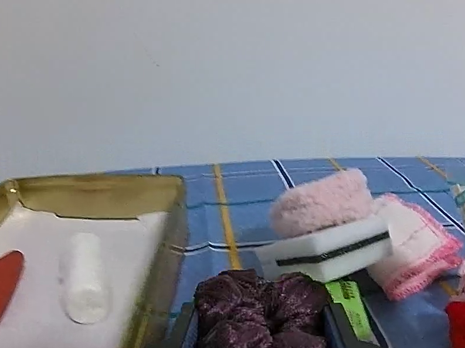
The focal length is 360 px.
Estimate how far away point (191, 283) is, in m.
0.233
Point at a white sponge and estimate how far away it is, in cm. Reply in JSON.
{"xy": [328, 256], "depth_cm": 19.6}
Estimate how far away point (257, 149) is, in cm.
40.6
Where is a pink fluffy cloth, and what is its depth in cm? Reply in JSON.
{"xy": [322, 203], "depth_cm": 20.9}
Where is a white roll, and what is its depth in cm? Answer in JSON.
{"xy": [87, 279], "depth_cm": 18.7}
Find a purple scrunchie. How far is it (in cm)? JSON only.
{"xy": [261, 343], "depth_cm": 9.1}
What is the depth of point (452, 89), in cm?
42.5
